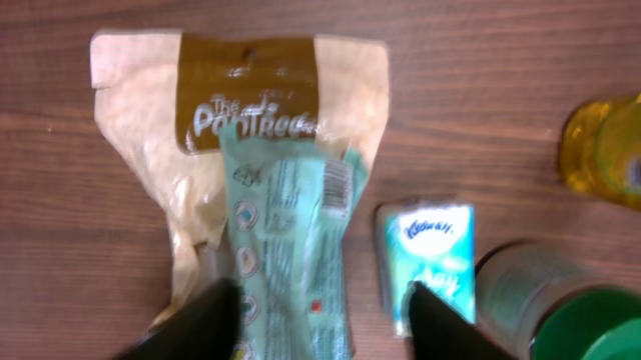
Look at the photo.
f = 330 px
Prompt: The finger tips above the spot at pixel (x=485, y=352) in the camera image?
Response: Yes

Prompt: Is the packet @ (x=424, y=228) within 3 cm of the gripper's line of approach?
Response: No

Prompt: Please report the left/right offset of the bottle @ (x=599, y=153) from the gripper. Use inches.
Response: Right 6 in

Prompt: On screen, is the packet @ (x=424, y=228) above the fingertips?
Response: Yes

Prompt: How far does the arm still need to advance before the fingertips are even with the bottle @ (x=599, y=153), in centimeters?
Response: 9 cm

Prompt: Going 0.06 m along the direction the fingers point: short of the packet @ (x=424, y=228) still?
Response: Yes

